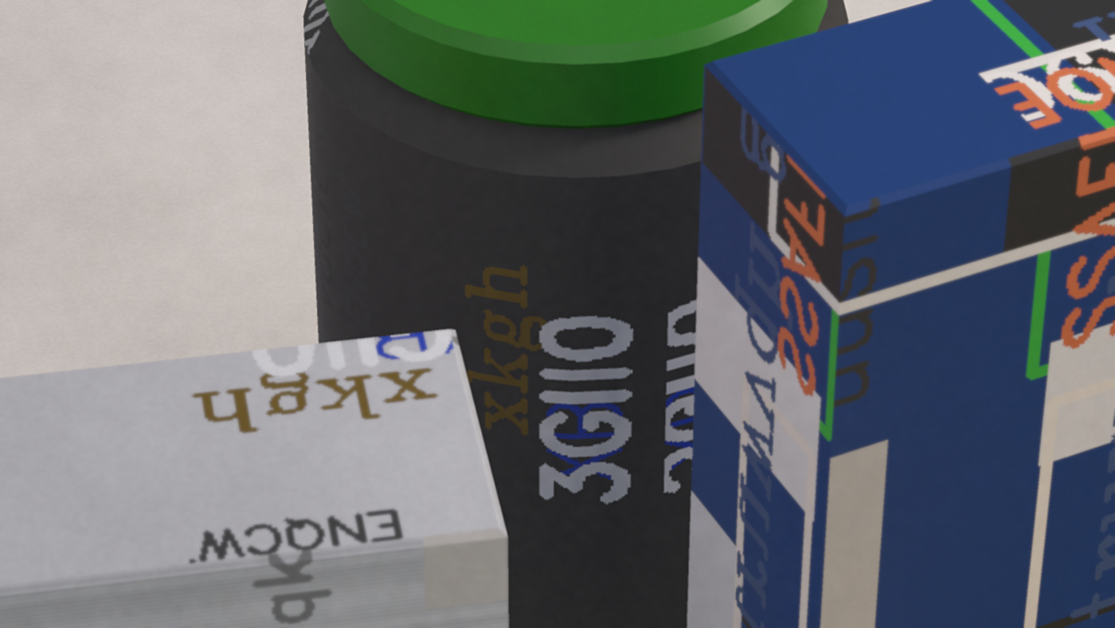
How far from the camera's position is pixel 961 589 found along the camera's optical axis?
50.5 centimetres

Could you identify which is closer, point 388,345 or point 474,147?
point 388,345

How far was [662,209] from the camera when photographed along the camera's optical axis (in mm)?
571

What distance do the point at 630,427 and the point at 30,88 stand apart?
243 mm

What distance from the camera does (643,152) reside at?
0.567 m

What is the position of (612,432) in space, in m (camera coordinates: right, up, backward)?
(0.009, -0.019, -0.596)

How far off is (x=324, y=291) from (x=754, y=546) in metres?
0.128

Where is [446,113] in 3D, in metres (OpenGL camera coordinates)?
(-0.017, 0.030, -0.570)

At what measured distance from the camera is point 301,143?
0.779m

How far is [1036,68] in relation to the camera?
0.479m

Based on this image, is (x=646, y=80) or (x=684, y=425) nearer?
(x=646, y=80)

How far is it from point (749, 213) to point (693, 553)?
0.222 feet

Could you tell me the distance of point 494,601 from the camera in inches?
16.46

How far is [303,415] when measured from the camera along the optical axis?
0.428 metres

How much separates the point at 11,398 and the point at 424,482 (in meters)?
0.049

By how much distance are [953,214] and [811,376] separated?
0.029 metres

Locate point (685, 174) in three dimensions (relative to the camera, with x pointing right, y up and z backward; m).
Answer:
(0.019, 0.021, -0.569)

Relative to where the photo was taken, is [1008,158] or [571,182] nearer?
[1008,158]

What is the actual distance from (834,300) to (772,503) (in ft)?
0.145

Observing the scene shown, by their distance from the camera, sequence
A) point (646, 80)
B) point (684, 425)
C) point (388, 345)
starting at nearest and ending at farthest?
point (388, 345)
point (646, 80)
point (684, 425)

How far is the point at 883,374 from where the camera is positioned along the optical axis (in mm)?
474

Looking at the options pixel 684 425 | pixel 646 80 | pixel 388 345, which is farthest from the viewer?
pixel 684 425

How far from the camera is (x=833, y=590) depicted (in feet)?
1.618
